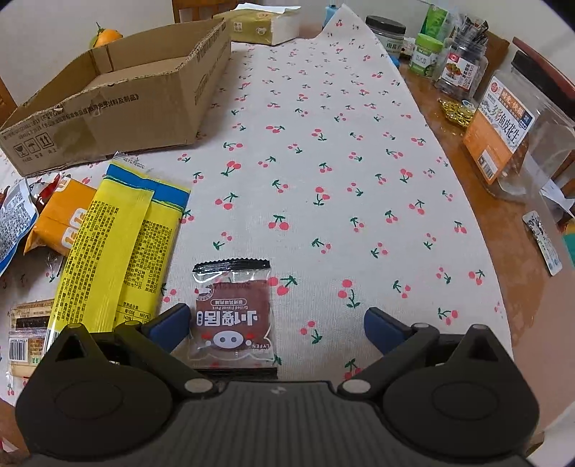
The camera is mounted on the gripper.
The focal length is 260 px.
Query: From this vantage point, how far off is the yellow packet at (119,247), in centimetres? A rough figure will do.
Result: roughly 14 centimetres
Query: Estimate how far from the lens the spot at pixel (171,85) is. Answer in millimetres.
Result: roughly 159 millimetres
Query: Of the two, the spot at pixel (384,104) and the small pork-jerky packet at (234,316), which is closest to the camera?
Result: the small pork-jerky packet at (234,316)
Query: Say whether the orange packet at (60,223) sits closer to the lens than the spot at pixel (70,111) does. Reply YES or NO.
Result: YES
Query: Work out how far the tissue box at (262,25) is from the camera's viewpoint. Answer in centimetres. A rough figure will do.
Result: roughly 32 centimetres
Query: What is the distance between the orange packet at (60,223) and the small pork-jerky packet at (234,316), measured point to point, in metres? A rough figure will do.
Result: roughly 0.13 metres
